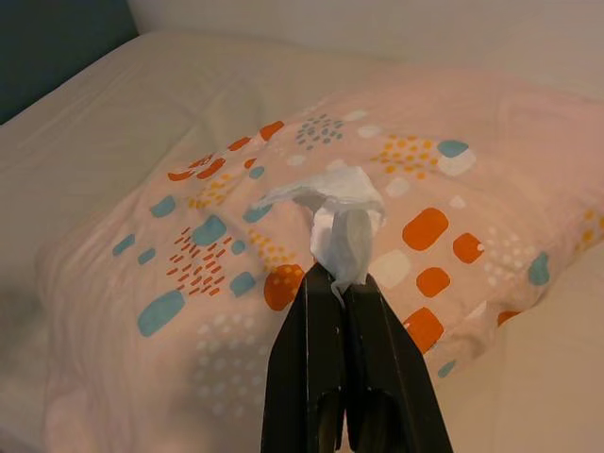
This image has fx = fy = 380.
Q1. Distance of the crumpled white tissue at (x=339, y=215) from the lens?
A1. approximately 93 millimeters

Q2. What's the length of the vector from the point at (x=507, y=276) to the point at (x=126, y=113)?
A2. approximately 720 millimeters

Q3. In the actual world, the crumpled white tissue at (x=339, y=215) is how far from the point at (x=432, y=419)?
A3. approximately 47 millimeters

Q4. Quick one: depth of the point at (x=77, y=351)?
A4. approximately 301 millimeters

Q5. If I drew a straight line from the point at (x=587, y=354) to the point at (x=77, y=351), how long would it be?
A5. approximately 474 millimeters

